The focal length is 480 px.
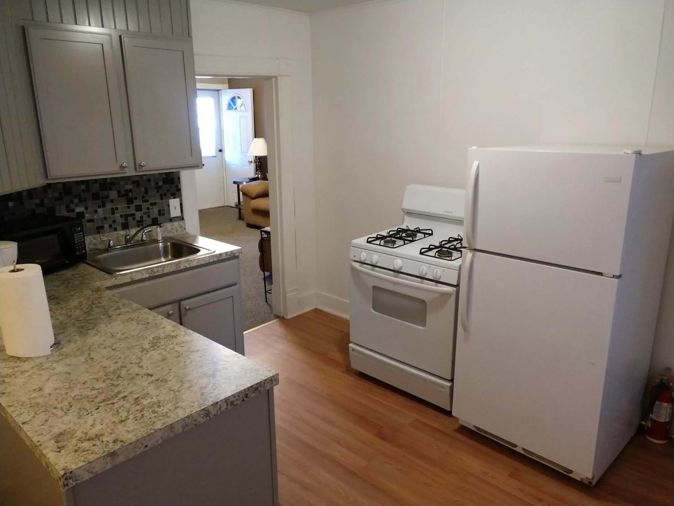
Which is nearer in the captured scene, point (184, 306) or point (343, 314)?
point (184, 306)

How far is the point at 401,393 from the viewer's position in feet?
10.0

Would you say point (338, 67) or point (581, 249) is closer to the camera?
point (581, 249)

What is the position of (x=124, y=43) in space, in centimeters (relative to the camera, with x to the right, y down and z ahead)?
(-111, -109, 252)

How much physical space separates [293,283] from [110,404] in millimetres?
2890

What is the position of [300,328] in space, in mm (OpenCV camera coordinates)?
(-308, 625, 4008)

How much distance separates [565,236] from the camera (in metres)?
2.08

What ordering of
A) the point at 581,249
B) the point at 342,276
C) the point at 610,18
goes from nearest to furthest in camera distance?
the point at 581,249, the point at 610,18, the point at 342,276

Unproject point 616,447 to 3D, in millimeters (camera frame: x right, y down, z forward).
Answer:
(1374, 955, 2367)

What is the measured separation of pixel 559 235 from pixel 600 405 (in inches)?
30.1

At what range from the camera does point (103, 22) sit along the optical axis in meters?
2.45

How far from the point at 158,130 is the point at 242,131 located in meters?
6.01

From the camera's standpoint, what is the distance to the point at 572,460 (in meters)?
2.23

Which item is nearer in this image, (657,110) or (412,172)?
(657,110)

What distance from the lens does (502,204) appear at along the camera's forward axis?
225cm

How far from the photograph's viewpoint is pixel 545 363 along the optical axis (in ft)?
7.33

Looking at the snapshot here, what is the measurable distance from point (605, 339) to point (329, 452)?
1448 mm

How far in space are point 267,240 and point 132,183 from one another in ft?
5.96

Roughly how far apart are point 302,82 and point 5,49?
2.21 metres

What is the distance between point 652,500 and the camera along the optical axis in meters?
2.18

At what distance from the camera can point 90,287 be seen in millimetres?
2266

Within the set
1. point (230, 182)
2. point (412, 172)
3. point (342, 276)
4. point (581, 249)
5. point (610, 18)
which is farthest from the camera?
point (230, 182)

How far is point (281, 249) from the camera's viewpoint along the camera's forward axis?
4047mm
